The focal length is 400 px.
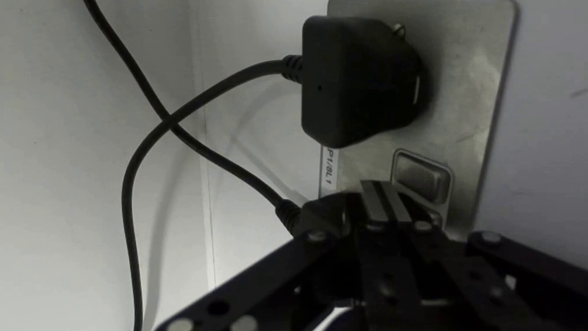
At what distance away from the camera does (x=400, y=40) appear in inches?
5.64

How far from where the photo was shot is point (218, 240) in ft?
1.209

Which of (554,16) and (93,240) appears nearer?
(554,16)

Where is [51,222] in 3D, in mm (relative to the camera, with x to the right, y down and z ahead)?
(-180, 42, 299)

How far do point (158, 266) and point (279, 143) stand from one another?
0.196 metres

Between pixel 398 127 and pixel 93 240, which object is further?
pixel 93 240

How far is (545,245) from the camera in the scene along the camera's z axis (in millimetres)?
119

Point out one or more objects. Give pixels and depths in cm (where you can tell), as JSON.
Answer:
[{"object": "switches", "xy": [421, 179], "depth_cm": 15.3}, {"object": "half-hidden plug", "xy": [327, 212]}]

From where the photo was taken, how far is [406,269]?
0.098 meters

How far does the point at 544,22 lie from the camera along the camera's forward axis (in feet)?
0.350

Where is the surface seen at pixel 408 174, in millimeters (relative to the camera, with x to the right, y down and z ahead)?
(45, 4, 158)

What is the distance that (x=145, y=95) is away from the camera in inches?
10.96

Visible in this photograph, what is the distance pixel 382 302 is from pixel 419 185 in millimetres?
77

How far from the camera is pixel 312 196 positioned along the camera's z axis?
0.719 feet

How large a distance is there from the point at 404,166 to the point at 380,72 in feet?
0.134

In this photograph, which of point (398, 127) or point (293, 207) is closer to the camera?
point (398, 127)

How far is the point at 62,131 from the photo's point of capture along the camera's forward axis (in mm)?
282

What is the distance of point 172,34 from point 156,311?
0.815 ft
